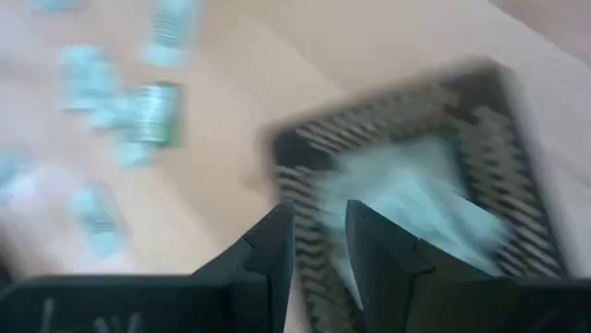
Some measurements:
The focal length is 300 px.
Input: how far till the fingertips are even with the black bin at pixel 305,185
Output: The black bin at pixel 305,185: 0.066 m.
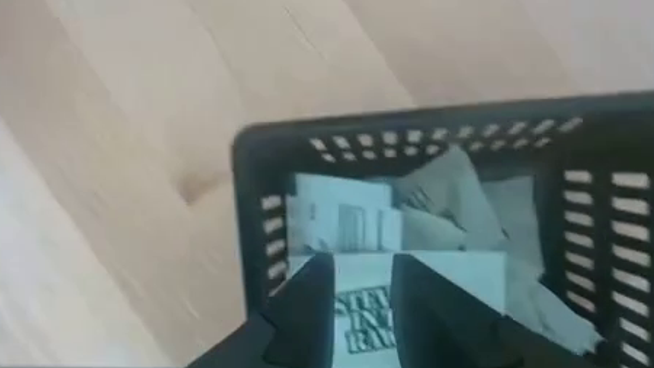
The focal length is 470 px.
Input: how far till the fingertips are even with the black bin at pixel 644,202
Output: The black bin at pixel 644,202: 0.020 m.
